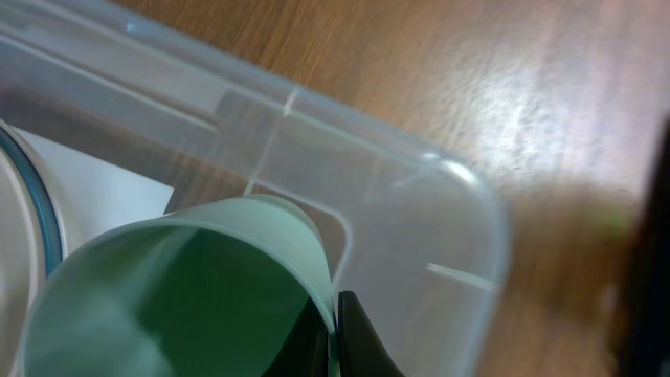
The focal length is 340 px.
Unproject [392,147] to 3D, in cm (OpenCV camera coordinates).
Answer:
(3.9, -2.9, 23.7)

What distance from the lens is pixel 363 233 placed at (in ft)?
0.746

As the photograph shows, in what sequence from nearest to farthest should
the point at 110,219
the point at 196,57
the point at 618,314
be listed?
the point at 110,219, the point at 196,57, the point at 618,314

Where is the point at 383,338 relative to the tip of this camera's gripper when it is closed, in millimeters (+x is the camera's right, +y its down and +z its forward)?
(32, 65, 128)

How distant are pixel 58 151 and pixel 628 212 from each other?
400 mm

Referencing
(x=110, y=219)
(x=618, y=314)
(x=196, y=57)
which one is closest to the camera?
(x=110, y=219)

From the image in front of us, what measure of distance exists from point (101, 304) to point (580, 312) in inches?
11.53

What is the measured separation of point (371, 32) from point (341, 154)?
3.63 inches

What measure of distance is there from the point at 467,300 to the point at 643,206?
6.42 inches

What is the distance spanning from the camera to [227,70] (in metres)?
0.227

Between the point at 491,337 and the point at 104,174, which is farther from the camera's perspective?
the point at 491,337

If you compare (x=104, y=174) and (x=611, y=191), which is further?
(x=611, y=191)

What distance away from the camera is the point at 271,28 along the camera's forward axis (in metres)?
0.234

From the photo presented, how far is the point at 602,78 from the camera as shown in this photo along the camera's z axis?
0.268 m

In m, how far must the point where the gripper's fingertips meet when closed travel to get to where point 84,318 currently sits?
0.077

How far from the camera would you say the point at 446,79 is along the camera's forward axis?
249 mm

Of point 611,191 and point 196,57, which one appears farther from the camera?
point 611,191

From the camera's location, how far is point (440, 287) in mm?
232

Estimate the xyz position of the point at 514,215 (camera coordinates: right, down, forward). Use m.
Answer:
(0.129, 0.019, 0.245)

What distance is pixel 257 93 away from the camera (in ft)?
0.747

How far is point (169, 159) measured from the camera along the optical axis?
0.215m

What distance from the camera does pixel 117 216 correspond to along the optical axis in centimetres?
20.5

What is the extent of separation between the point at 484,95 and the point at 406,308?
0.164 metres

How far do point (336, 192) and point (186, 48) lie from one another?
0.138m

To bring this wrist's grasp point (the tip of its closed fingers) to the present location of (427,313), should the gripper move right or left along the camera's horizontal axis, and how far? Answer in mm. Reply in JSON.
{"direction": "right", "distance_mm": 63}

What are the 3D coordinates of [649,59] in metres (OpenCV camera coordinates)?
(0.257, -0.107, 0.276)

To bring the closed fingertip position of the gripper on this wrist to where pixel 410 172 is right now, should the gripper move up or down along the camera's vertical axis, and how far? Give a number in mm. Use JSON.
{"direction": "up", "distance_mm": 46}
